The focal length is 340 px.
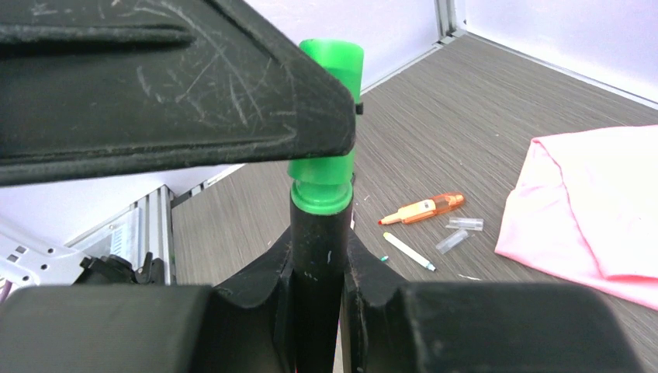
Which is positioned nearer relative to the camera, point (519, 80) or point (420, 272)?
point (420, 272)

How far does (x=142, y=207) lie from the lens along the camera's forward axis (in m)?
0.719

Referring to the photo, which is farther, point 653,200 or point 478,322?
point 653,200

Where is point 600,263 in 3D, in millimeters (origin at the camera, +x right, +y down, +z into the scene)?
(270, 71, 325)

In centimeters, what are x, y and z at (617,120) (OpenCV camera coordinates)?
(38.6, -9.2, 43.7)

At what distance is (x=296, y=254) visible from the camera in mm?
93

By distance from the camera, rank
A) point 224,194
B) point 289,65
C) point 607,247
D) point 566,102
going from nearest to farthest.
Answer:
point 289,65 → point 607,247 → point 566,102 → point 224,194

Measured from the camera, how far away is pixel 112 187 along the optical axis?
0.700 metres

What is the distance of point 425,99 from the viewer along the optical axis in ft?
1.985

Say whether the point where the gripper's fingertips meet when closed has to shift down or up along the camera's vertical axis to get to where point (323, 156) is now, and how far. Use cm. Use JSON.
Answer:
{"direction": "up", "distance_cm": 2.5}

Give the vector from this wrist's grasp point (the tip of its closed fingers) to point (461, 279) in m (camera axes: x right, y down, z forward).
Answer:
(0.162, 0.085, 0.239)

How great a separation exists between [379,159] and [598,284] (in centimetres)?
32.3

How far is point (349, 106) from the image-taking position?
0.214 ft

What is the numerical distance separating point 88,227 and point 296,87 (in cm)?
84.2

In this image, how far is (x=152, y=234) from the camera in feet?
2.122

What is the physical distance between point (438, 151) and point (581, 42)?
26.6cm

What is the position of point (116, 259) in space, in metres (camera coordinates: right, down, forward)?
(-0.285, 0.095, 0.455)

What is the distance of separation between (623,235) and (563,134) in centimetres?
15.5

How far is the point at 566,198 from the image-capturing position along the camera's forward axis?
386mm

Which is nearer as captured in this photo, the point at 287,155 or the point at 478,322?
the point at 478,322

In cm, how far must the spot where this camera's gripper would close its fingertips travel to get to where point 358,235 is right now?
33.2

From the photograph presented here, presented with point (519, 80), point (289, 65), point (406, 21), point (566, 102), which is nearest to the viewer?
point (289, 65)

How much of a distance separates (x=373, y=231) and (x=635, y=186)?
29.6cm

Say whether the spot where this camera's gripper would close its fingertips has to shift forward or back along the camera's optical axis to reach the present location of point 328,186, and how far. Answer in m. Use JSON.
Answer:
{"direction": "back", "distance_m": 0.070}

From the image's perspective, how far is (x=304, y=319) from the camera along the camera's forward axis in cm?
9.8

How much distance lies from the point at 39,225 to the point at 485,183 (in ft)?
2.739

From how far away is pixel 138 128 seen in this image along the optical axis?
6.0cm
